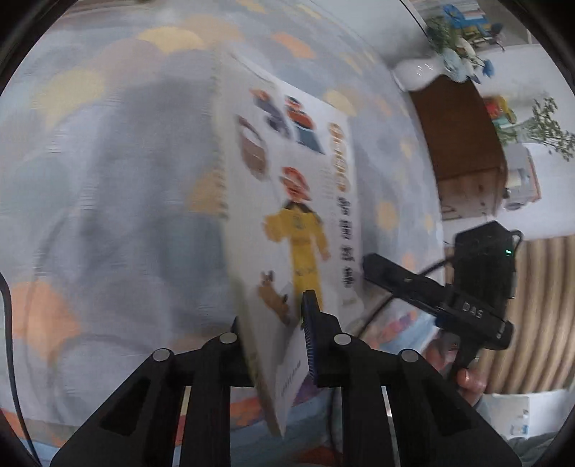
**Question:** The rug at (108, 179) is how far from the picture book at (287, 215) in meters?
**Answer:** 0.112 meters

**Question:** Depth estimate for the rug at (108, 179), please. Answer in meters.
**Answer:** 0.081 meters

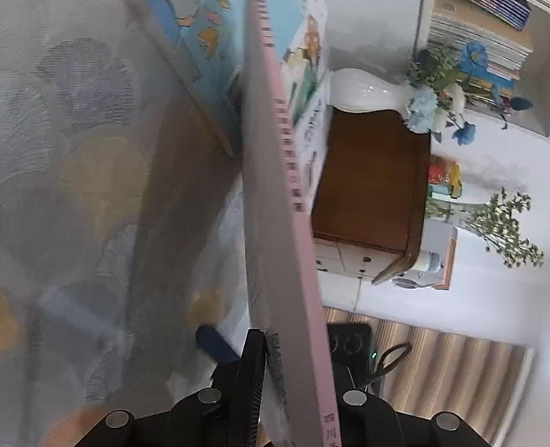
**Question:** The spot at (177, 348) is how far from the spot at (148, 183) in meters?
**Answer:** 0.118 meters

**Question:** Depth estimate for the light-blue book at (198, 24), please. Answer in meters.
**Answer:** 0.151 meters

